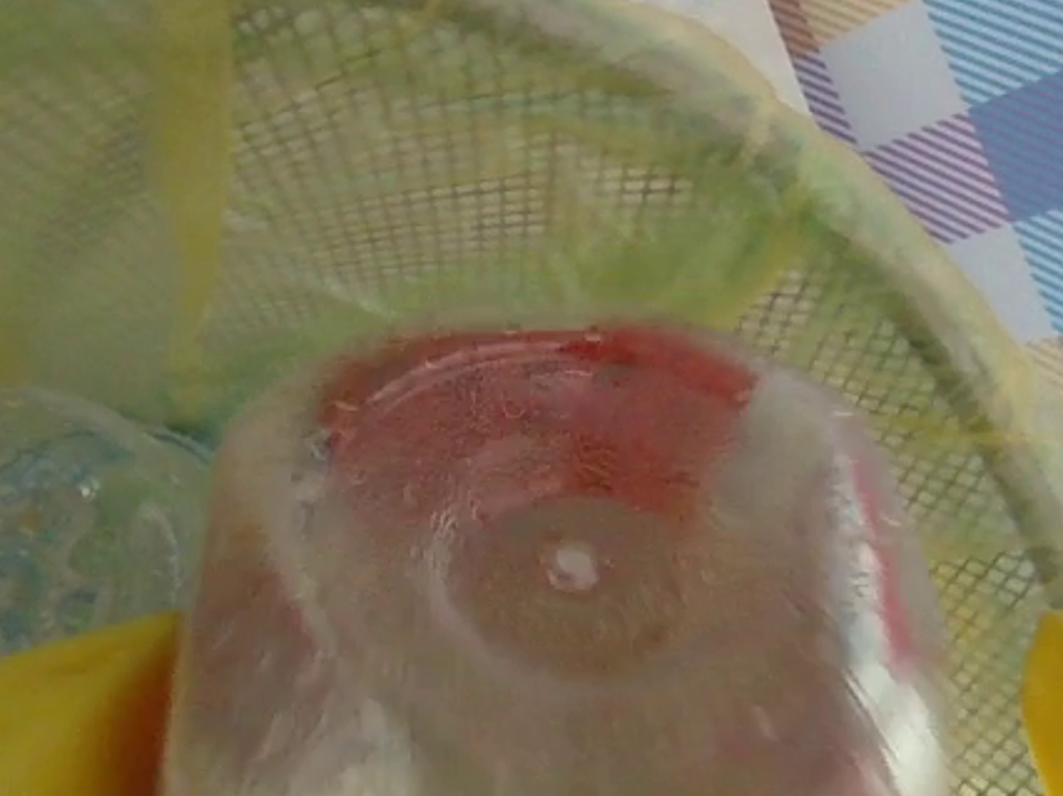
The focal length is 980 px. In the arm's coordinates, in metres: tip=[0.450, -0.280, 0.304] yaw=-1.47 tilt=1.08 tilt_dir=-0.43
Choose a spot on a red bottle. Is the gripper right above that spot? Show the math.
Red bottle: pixel (561, 608)
Where the gripper would land: (624, 664)
Offset right in the picture ≈ -0.014 m
Offset up in the picture ≈ 0.003 m
Picture right, in the arm's axes = (cos(yaw), sin(yaw)) = (cos(-1.47), sin(-1.47)) = (0.101, -0.995)
Picture up, in the arm's axes = (-sin(yaw), cos(yaw)) = (0.995, 0.101)
Move = offset right × picture right + offset up × picture up = -0.014 × (0.101, -0.995) + 0.003 × (0.995, 0.101) = (0.002, 0.014) m
New position = tip + move = (0.450, -0.280) + (0.002, 0.014) = (0.452, -0.266) m
Distance to move = √(0.002² + 0.014²) = 0.014 m
Lined up (within 0.02 m)? 0.014 < 0.02, so yes
